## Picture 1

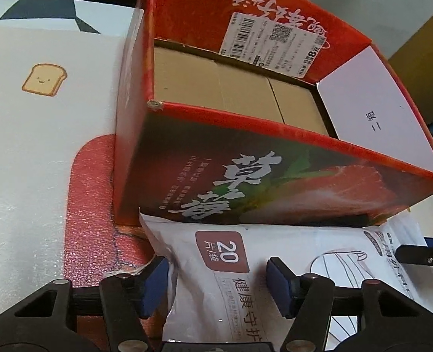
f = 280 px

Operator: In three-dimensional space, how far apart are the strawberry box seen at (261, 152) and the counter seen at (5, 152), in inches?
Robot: About 7.5 in.
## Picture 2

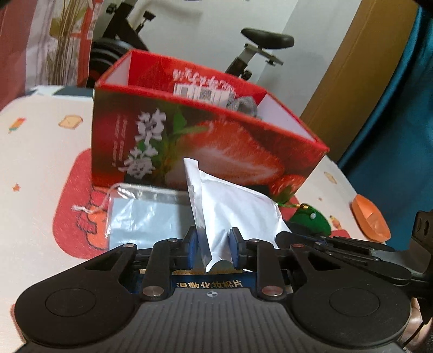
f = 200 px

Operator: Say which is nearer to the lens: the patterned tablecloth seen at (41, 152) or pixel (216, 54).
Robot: The patterned tablecloth seen at (41, 152).
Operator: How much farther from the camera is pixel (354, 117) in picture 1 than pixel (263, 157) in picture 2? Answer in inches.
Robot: 3.7 in.
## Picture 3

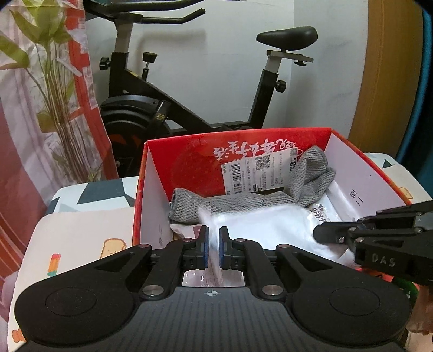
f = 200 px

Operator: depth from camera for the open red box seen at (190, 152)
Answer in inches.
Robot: About 10.9 in.
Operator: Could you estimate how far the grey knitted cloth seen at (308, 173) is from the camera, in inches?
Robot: About 12.2 in.
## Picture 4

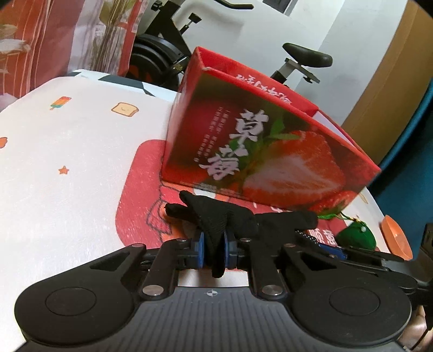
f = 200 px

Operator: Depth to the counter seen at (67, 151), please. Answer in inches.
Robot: About 7.3 in.
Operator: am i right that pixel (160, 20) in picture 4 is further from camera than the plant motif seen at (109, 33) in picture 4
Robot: Yes.
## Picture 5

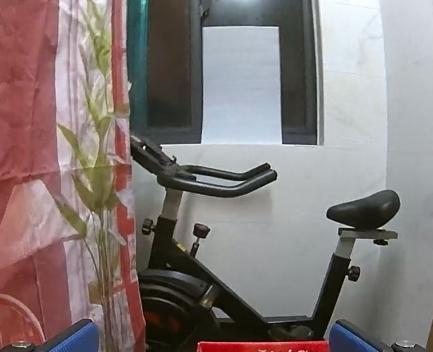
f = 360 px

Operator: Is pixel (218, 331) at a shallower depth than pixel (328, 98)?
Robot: Yes.
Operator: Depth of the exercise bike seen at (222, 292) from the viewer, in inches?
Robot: About 45.4 in.
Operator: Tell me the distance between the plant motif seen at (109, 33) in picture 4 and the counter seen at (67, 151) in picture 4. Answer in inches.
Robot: About 18.2 in.
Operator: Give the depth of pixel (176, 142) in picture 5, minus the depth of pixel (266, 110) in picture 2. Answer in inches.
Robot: 44.7 in.
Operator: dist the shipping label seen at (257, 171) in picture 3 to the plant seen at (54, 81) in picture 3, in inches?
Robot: About 19.9 in.
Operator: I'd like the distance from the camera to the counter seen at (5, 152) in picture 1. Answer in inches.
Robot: About 6.9 in.
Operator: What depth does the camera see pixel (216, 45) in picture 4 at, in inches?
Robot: About 36.9 in.
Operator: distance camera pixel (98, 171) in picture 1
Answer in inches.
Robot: About 8.0 in.
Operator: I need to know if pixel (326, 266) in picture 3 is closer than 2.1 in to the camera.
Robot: No.
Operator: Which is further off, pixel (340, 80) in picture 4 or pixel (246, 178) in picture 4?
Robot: Pixel (340, 80) in picture 4.
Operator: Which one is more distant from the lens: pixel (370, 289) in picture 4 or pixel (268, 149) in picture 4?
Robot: Pixel (268, 149) in picture 4.
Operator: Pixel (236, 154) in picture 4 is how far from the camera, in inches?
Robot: About 8.0 in.
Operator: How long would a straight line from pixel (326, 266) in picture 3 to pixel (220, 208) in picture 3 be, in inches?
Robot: About 8.8 in.
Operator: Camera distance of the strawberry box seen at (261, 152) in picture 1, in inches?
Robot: About 4.7 in.
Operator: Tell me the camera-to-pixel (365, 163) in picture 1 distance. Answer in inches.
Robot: About 5.5 in.
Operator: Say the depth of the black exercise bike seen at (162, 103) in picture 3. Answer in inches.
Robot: About 28.4 in.
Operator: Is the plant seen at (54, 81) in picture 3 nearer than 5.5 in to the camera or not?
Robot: No.
